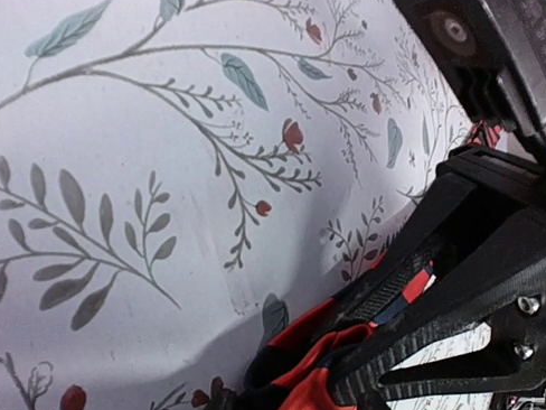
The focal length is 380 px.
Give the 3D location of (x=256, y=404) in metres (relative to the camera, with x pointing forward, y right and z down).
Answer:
(0.091, -0.005, 0.053)

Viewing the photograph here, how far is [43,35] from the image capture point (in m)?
0.068

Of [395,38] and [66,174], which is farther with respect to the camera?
[395,38]

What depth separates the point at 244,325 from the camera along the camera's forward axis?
105 millimetres

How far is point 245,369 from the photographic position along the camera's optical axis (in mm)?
103

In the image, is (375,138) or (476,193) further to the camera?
(375,138)

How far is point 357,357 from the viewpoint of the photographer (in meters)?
0.099

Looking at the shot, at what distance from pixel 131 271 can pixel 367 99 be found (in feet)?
0.466

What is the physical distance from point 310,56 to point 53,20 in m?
0.100

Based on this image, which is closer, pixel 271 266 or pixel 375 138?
pixel 271 266

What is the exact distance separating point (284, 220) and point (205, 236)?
3.3 cm

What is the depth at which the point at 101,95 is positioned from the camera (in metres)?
0.079

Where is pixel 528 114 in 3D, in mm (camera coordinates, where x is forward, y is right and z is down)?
(78, 63, -23)

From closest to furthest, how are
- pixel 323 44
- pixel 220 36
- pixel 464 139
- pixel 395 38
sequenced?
pixel 220 36 → pixel 323 44 → pixel 395 38 → pixel 464 139

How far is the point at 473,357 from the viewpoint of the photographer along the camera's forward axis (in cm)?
10.9

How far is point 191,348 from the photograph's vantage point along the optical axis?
0.296ft

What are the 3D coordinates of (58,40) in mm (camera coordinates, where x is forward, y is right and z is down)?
(71, -48, -36)

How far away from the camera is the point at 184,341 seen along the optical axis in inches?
3.50

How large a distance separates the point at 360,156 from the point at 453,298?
0.088 m

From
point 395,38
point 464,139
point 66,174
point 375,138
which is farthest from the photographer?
point 464,139

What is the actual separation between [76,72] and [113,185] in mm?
27

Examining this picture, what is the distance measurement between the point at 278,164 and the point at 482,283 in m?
0.072

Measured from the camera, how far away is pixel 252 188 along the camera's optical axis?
11.3cm
